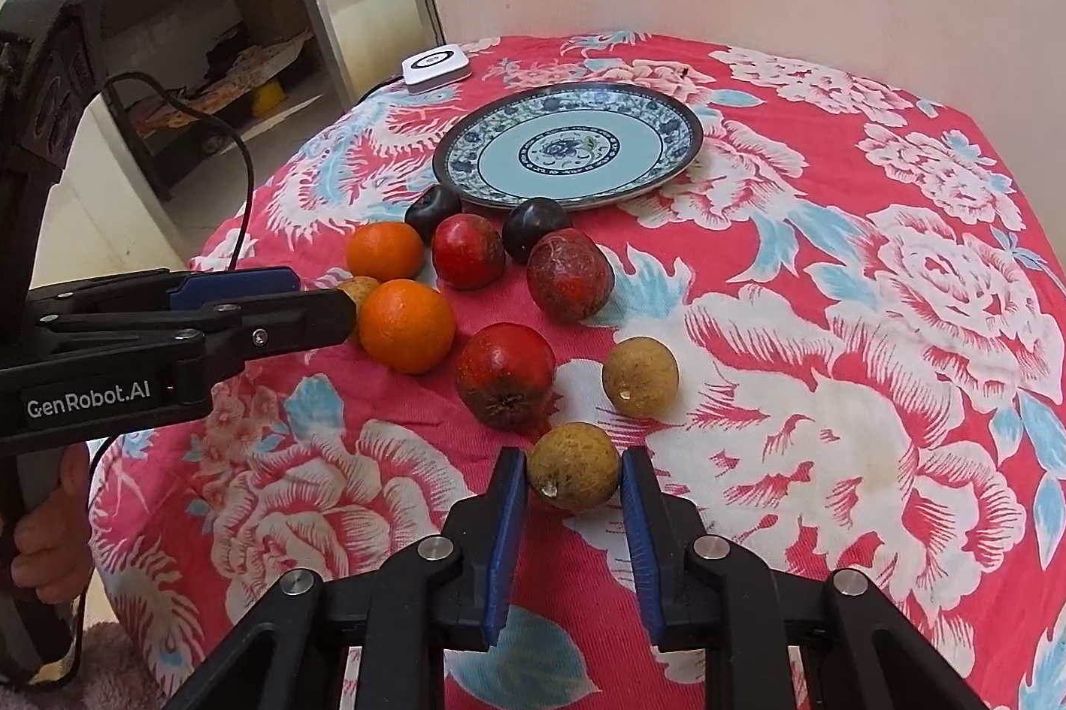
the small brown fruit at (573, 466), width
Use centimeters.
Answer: 2.3 cm
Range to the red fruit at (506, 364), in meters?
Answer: 0.131 m
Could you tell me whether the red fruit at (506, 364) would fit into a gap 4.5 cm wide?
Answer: yes
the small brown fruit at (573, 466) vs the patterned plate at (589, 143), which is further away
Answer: the patterned plate
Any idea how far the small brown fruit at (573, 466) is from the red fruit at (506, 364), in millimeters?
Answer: 37 mm
